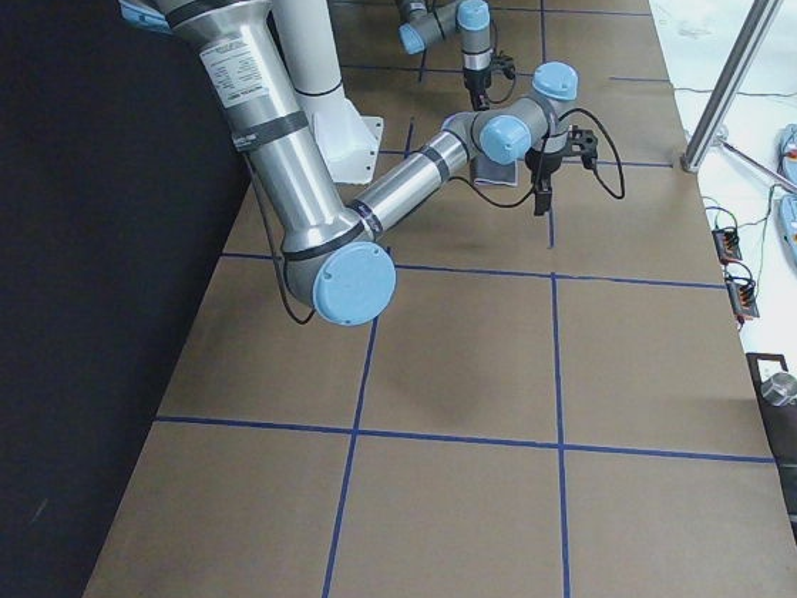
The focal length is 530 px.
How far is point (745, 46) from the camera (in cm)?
113.9
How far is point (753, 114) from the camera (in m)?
1.756
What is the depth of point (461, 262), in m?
1.262
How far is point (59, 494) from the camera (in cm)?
93.1
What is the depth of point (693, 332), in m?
1.149
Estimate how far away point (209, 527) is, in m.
0.926
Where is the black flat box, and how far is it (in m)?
(784, 427), 1.065 m
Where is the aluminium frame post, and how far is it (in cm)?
(749, 44), 112.9 cm
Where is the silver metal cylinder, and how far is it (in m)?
(780, 389), 1.088 m
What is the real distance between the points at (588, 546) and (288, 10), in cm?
119.5
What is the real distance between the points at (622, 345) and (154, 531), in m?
0.962
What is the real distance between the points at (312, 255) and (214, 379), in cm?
57.0
